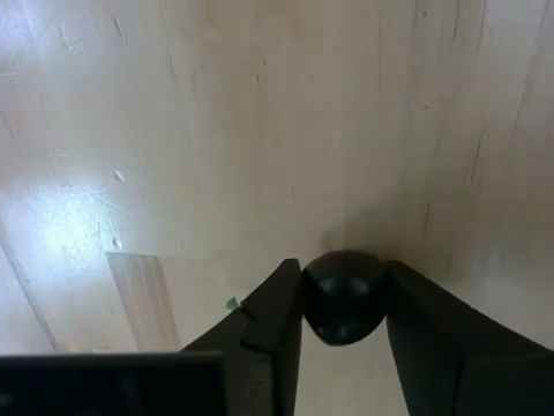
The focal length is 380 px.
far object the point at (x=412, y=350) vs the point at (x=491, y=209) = point at (x=491, y=209)
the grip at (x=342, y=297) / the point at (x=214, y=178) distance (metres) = 0.052
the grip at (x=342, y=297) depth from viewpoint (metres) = 0.095
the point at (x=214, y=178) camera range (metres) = 0.115
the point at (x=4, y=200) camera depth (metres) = 0.146
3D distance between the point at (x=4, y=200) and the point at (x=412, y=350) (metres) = 0.151
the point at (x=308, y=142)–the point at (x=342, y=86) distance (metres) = 0.017
